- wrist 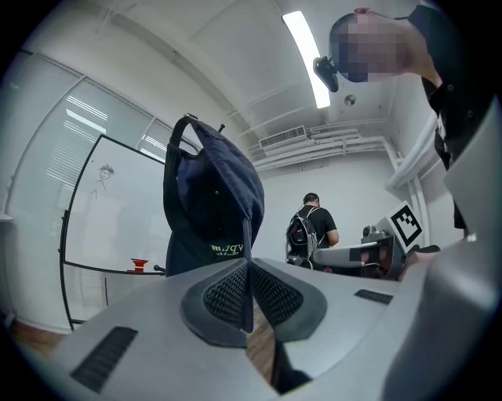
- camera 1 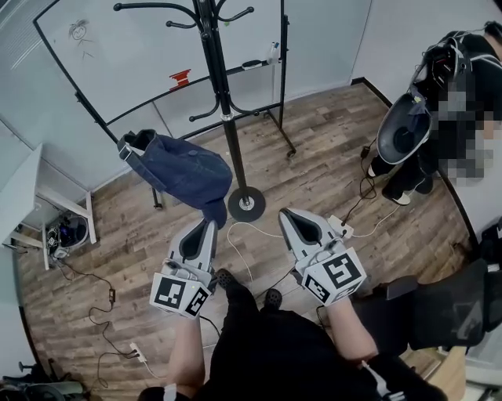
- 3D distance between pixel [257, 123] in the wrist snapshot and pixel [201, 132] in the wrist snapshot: 2.5 m.
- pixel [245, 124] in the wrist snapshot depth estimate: 2.3 m.
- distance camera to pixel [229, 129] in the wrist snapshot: 2.2 m.
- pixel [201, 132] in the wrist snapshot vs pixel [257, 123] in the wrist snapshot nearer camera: Pixel [201, 132] in the wrist snapshot.
